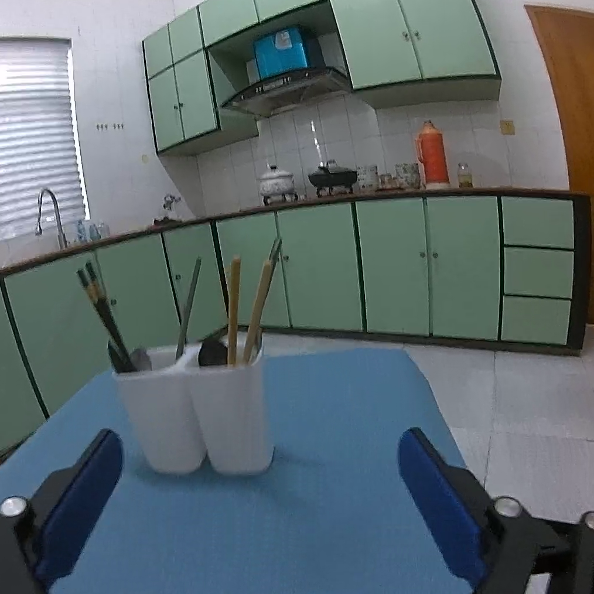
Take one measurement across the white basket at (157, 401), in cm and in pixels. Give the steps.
Actual span ≈ 14.1 cm
Edges: (154, 348), (164, 473)
Span in pixels = sqrt((164 - 154)^2 + (473 - 348)^2) = 125 px
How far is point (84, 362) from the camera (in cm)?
156.3
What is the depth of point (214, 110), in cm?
199.9
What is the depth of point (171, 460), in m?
0.37
